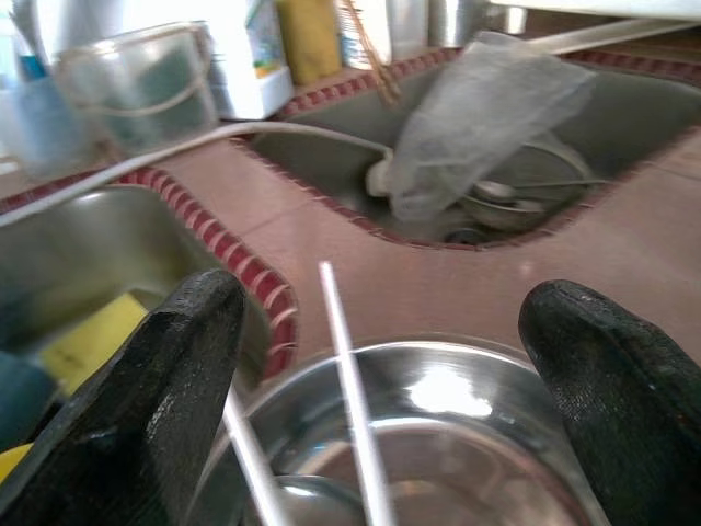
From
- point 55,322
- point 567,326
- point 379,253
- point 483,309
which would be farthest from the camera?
point 55,322

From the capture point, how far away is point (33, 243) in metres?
0.362

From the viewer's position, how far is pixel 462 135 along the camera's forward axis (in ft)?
1.605

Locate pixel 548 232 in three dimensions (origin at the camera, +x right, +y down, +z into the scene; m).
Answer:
(0.106, -0.015, 0.241)

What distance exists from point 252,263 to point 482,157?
310 millimetres

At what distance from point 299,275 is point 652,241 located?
0.185 meters

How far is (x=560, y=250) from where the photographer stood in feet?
0.751

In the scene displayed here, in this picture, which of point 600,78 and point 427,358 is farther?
point 600,78

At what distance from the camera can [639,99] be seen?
46.2 centimetres

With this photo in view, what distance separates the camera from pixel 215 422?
8.4 cm

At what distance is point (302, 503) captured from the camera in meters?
0.123

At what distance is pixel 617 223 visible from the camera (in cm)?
24.3

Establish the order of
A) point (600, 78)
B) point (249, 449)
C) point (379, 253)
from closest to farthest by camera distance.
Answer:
point (249, 449), point (379, 253), point (600, 78)

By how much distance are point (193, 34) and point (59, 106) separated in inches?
4.89

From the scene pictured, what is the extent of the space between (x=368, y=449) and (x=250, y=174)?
0.258 m

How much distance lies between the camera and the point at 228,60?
39.9cm

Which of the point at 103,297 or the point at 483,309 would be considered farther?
the point at 103,297

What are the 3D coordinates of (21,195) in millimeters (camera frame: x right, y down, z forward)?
(-276, -54, 364)

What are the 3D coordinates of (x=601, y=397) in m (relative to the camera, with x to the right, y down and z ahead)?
(0.041, 0.022, 0.072)

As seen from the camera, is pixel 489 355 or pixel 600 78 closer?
pixel 489 355

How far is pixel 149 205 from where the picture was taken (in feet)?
1.213

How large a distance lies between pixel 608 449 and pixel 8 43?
42.5cm

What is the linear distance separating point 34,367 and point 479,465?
34.8cm
